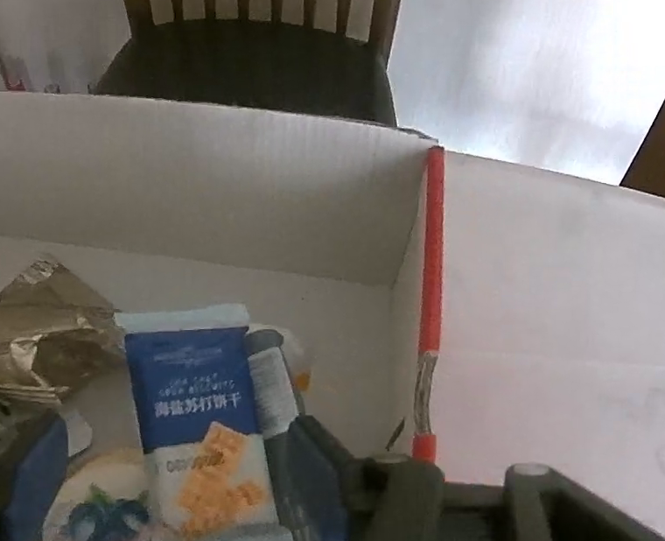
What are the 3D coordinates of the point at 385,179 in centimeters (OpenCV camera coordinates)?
(2.2, -3.6, 26.1)

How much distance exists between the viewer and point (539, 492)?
0.085 meters

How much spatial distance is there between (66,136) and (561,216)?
0.278 meters

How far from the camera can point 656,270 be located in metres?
0.360

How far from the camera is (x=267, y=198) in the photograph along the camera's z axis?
27.9 centimetres

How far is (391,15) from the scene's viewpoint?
0.836 m

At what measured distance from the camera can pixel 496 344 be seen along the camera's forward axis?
1.054 feet

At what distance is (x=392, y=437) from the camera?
239 mm

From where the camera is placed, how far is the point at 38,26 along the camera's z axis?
36.30 inches

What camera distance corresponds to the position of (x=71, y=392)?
24.5 cm

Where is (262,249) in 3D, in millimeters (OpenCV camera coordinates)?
(-34, -10, 311)

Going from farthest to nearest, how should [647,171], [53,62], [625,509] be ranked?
1. [647,171]
2. [53,62]
3. [625,509]

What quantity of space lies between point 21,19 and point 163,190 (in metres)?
0.841

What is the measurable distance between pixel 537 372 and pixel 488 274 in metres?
0.060

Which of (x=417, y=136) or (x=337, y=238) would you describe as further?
(x=337, y=238)

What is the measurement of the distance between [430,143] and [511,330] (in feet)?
0.419

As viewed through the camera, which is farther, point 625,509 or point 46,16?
point 46,16

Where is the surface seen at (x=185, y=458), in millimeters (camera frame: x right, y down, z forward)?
(-46, 62, 202)

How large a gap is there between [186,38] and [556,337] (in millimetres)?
703

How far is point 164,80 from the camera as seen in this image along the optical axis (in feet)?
2.615

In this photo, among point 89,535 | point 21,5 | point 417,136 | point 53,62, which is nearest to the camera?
point 89,535

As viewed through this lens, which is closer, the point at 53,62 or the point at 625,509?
the point at 625,509

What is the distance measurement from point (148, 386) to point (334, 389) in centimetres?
10.9
